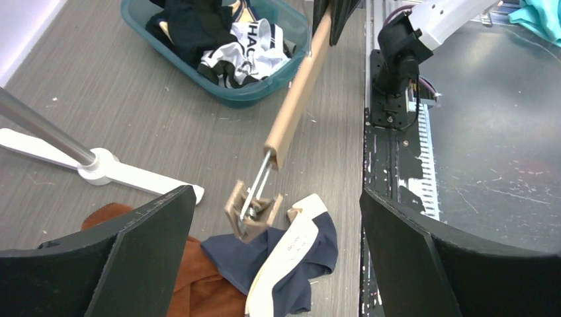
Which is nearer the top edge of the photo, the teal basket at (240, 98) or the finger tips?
The teal basket at (240, 98) is closer to the top edge than the finger tips.

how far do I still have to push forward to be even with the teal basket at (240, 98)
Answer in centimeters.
The teal basket at (240, 98) lies ahead of the gripper tips, along the gripper axis, by 30.6 centimeters.

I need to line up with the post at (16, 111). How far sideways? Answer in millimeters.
Seen from the wrist camera, the post at (16, 111) is offset from the fingertips by 292 millimeters left.

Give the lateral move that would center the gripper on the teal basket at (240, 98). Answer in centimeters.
The lateral shift required before the jaws line up with the teal basket at (240, 98) is 6.4 centimeters left.

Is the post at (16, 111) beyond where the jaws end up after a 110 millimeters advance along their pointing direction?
Yes

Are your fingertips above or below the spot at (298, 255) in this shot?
The fingertips appear above the spot at (298, 255) in the shot.

